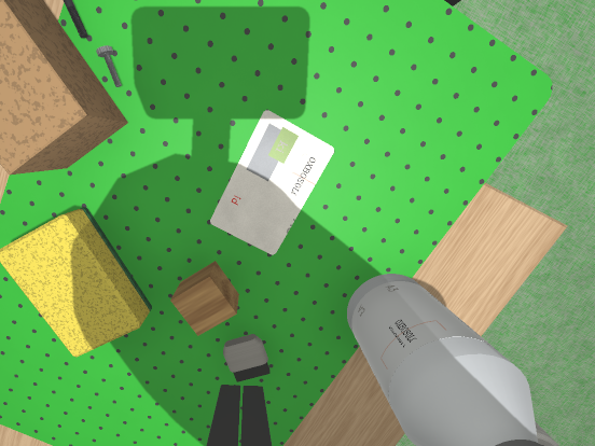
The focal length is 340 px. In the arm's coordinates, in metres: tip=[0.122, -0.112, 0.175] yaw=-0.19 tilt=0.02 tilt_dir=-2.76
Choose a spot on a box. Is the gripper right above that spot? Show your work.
Box: at (13, 80)
Where the gripper would land: (250, 254)
Error right in the picture ~ -0.118 m
Error up in the picture ~ 0.101 m
Picture right, in the arm's axes = (cos(yaw), sin(yaw)) = (cos(-0.19), sin(-0.19)) = (0.982, -0.189)
Picture up, in the arm's axes = (-sin(yaw), cos(yaw)) = (0.189, 0.982)
Move = error right * picture right + error up * picture up = -0.118 * (0.982, -0.189) + 0.101 * (0.189, 0.982) = (-0.097, 0.121) m
Target = tip + move = (0.122, -0.112) + (-0.097, 0.121) = (0.025, 0.009) m
Distance to move = sqrt((-0.097)**2 + 0.121**2) = 0.155 m
Lined up (within 0.02 m)? 0.155 >= 0.02, so no
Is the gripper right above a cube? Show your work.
Cube: at (206, 298)
Where the gripper would land: (250, 254)
Error right in the picture ~ -0.028 m
Error up in the picture ~ -0.023 m
Picture right, in the arm's axes = (cos(yaw), sin(yaw)) = (cos(-0.19), sin(-0.19)) = (0.982, -0.189)
Picture up, in the arm's axes = (-sin(yaw), cos(yaw)) = (0.189, 0.982)
Move = error right * picture right + error up * picture up = -0.028 * (0.982, -0.189) + (-0.023) * (0.189, 0.982) = (-0.032, -0.017) m
Target = tip + move = (0.122, -0.112) + (-0.032, -0.017) = (0.090, -0.129) m
Distance to move = sqrt((-0.032)**2 + (-0.017)**2) = 0.036 m
Lined up (within 0.02 m)? 0.036 >= 0.02, so no
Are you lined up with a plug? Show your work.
Plug: at (246, 358)
Where the gripper would land: (250, 254)
Error right in the picture ~ 0.001 m
Error up in the picture ~ -0.082 m
Picture right, in the arm's axes = (cos(yaw), sin(yaw)) = (cos(-0.19), sin(-0.19)) = (0.982, -0.189)
Picture up, in the arm's axes = (-sin(yaw), cos(yaw)) = (0.189, 0.982)
Move = error right * picture right + error up * picture up = 0.001 * (0.982, -0.189) + (-0.082) * (0.189, 0.982) = (-0.015, -0.081) m
Target = tip + move = (0.122, -0.112) + (-0.015, -0.081) = (0.107, -0.193) m
Distance to move = sqrt((-0.015)**2 + (-0.081)**2) = 0.082 m
Lined up (within 0.02 m)? 0.082 >= 0.02, so no
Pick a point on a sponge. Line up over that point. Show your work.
Sponge: at (77, 281)
Where the gripper would land: (250, 254)
Error right in the picture ~ -0.115 m
Error up in the picture ~ -0.015 m
Picture right, in the arm's axes = (cos(yaw), sin(yaw)) = (cos(-0.19), sin(-0.19)) = (0.982, -0.189)
Picture up, in the arm's axes = (-sin(yaw), cos(yaw)) = (0.189, 0.982)
Move = error right * picture right + error up * picture up = -0.115 * (0.982, -0.189) + (-0.015) * (0.189, 0.982) = (-0.116, 0.007) m
Target = tip + move = (0.122, -0.112) + (-0.116, 0.007) = (0.006, -0.105) m
Distance to move = sqrt((-0.116)**2 + 0.007**2) = 0.116 m
Lined up before the move (within 0.02 m)? 0.116 >= 0.02, so no
